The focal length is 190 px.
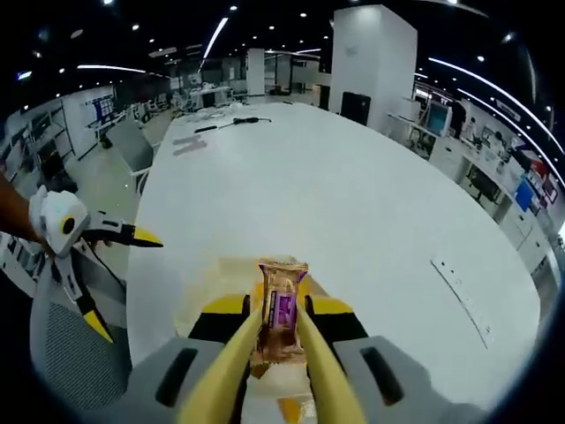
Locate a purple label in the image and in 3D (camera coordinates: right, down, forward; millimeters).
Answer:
(281, 311), at (1, 58, 101)

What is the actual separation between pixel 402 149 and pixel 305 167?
2.067ft

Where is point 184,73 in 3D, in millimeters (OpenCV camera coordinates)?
(-3126, -4626, 4202)

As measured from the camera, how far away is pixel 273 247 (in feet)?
1.072

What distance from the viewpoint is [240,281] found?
26.9cm

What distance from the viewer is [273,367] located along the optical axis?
0.175m

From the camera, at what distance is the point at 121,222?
205 mm

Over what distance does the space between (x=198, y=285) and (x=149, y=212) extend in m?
0.260

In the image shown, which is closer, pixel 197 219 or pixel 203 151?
pixel 197 219

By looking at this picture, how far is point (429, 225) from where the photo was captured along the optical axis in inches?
14.60

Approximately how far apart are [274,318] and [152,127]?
5.806 m

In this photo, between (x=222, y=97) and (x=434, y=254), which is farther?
(x=222, y=97)

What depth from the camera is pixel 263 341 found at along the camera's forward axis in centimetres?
9.2

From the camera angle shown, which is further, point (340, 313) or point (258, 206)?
point (258, 206)

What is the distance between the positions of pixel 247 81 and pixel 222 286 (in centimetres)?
647.4

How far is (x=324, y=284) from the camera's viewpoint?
0.273m

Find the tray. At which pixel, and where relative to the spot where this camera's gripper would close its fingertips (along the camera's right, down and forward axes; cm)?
(198,296), offset (-13.7, 7.1, 12.2)

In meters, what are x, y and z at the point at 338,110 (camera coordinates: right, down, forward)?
(0.992, -1.740, 2.668)

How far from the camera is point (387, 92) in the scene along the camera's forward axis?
6.365ft
